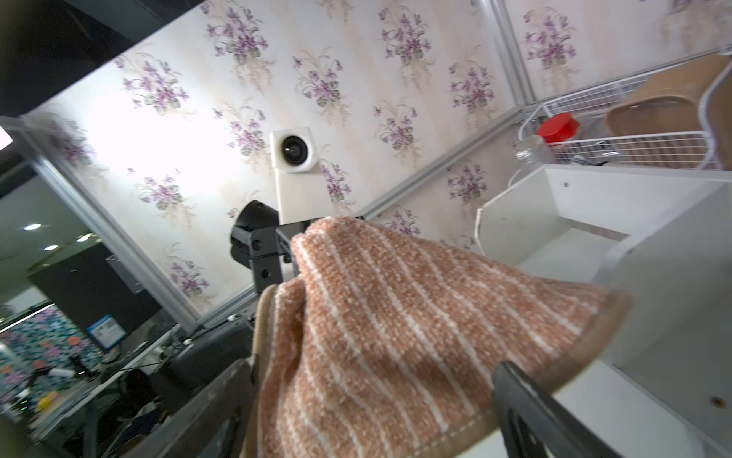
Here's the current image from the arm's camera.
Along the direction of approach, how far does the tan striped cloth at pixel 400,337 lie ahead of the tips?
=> ~0.008 m
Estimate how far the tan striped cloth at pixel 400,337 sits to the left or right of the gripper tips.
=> Right 0.012 m
